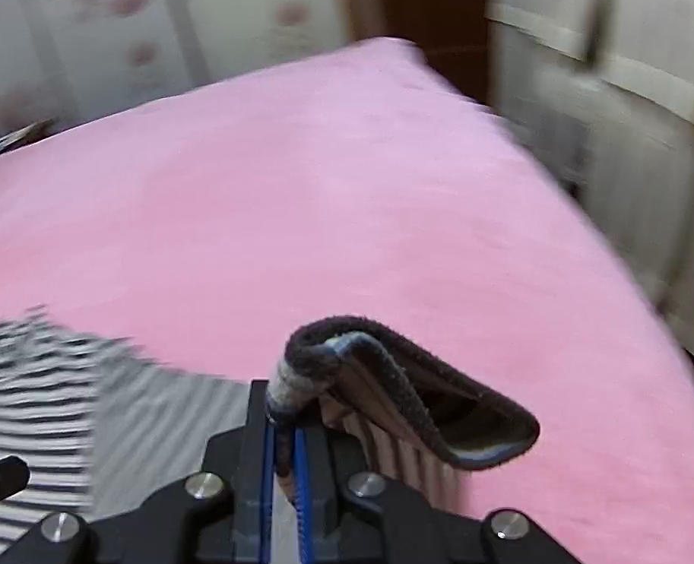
Tell me by how much the spot at 58,444 is farther from the camera than the sleeve cuff @ 400,394.
a) 9.8 inches
b) 72.6 inches
c) 37.2 inches
d) 19.0 inches
a)
How far does the sleeve cuff @ 400,394 sit from the spot at 244,64?
a) 90.6 inches
b) 142.4 inches
a)
Okay, how far behind the spot at 280,211 does the spot at 630,254 sit?
a) 27.0 inches
b) 16.0 inches
b)
I'm wondering how far the spot at 81,360 is from the spot at 232,169.
a) 32.9 inches
b) 18.0 inches
b)
Estimate the distance that separates the spot at 184,387 and the spot at 630,254.
a) 91.1 inches
b) 193.6 inches
c) 42.8 inches
d) 20.1 inches
c)
